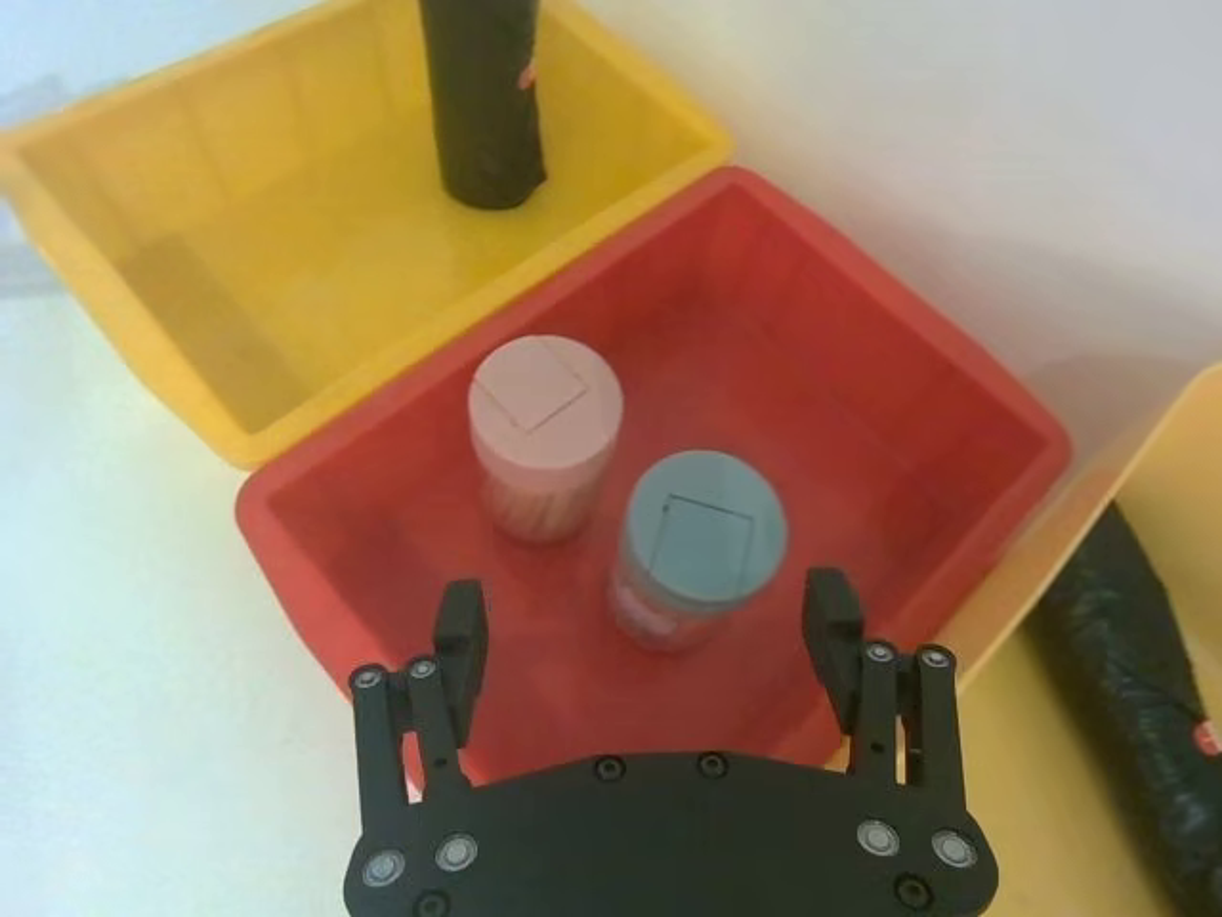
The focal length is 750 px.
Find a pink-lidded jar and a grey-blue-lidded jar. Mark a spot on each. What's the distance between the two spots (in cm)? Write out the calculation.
Pink-lidded jar: pixel (545, 400), depth ≈ 24.2 cm
Grey-blue-lidded jar: pixel (707, 533), depth ≈ 22.9 cm
Offset in the image plane ≈ 6.6 cm
Depth offset = 24.2 − 22.9 = 1.3 cm
Straight-line distance = √(offset in the image plane² + depth offset²) = √(6.6² + 1.3²) = 6.7 cm
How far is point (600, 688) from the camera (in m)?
0.287
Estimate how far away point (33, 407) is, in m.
0.308
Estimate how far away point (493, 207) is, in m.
0.371
